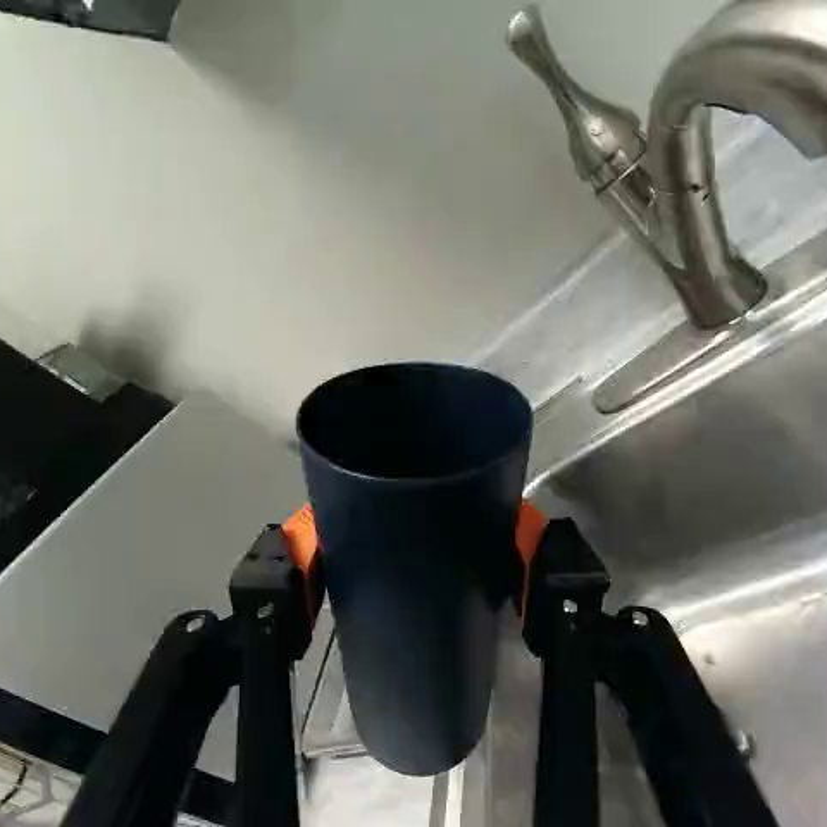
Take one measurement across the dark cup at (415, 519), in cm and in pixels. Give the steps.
True size: about 15.9 cm
Edges: (415, 364), (415, 774)
Size in pixels = 774 - 364 = 410 px
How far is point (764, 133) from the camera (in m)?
0.33
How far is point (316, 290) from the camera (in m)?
0.50
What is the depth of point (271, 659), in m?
0.11
